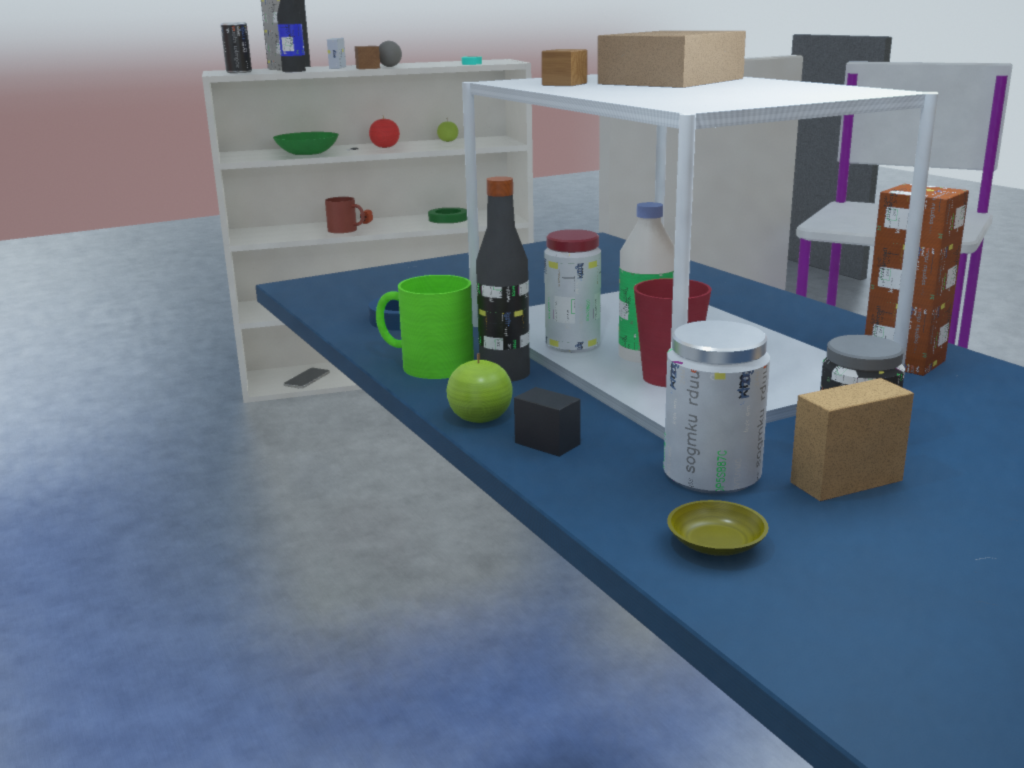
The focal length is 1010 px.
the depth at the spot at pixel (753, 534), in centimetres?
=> I'd estimate 82 centimeters.
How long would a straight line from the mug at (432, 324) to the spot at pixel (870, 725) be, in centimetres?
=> That's roughly 69 centimeters.
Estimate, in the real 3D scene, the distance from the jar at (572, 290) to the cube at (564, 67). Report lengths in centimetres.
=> The distance is about 26 centimeters.
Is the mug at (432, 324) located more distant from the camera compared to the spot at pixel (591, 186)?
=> No
